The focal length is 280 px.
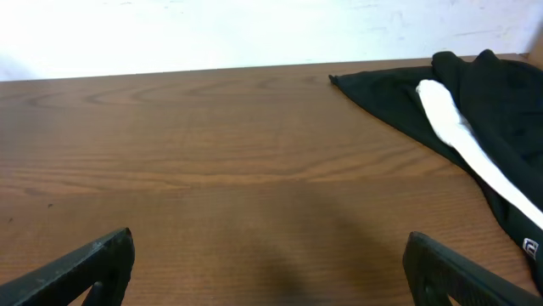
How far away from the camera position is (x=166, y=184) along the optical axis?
1.094 ft

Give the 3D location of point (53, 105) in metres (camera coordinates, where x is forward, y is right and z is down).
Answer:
(0.504, -0.398, -0.085)

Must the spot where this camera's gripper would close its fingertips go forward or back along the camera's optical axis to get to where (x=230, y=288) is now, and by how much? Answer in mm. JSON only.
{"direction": "forward", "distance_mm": 140}

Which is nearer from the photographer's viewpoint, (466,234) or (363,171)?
(466,234)

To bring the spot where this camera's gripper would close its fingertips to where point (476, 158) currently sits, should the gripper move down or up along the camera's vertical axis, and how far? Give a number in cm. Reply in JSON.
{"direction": "up", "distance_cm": 2.7}

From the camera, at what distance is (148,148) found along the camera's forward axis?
391mm

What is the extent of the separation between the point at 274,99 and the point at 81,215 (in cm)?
32.5

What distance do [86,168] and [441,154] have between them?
1.519 feet

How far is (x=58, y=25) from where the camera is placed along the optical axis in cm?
53.9

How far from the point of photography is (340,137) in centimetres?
39.1

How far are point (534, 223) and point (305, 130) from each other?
26.3 cm

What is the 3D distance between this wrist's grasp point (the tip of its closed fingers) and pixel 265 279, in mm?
164

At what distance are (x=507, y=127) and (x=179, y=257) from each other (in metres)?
0.414

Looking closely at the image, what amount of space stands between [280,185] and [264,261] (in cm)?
9.6

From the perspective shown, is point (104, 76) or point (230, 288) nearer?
point (230, 288)

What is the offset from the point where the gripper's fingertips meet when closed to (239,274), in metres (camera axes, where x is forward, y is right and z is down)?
(0.149, -0.026, 0.074)

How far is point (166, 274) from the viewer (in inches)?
9.69

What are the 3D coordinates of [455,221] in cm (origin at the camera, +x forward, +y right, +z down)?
(27.5, 18.8, 7.0)

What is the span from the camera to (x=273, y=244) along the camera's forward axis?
26.6 centimetres

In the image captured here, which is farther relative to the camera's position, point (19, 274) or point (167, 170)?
point (167, 170)

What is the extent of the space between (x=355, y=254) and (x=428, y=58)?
52.0 centimetres

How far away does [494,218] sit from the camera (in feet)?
0.903

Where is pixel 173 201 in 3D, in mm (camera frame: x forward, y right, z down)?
(314, -109, 56)

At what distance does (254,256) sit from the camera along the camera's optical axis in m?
0.257

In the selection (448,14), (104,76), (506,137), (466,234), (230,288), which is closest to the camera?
(230,288)

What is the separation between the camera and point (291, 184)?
326mm

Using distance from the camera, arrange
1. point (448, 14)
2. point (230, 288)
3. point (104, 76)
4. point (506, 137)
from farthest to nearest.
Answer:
point (104, 76) > point (448, 14) > point (506, 137) > point (230, 288)
